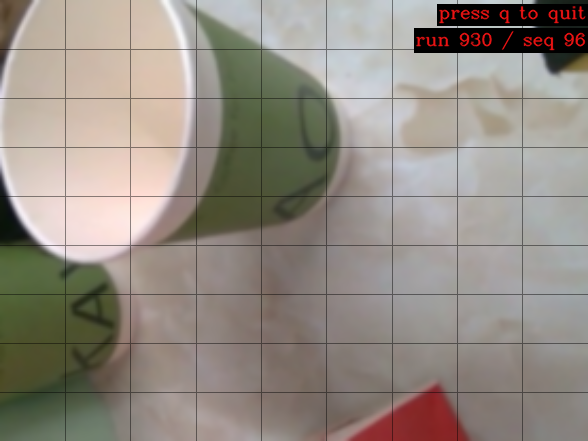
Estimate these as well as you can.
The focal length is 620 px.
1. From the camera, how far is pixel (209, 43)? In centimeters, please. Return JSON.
{"estimate_cm": 16.9}
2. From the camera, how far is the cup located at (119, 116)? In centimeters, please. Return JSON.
{"estimate_cm": 23.1}
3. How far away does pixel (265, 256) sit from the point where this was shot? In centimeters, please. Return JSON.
{"estimate_cm": 27.7}
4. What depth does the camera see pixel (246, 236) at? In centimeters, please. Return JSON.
{"estimate_cm": 28.3}
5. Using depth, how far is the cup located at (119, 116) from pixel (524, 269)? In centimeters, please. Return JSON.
{"estimate_cm": 15.5}
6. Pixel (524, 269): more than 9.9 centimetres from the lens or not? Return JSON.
{"estimate": true}
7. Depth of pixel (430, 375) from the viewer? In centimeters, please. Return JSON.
{"estimate_cm": 23.5}
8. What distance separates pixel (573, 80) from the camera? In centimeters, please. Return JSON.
{"estimate_cm": 21.0}
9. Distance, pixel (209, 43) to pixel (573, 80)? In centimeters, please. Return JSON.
{"estimate_cm": 12.0}
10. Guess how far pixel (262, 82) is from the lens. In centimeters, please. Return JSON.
{"estimate_cm": 19.1}
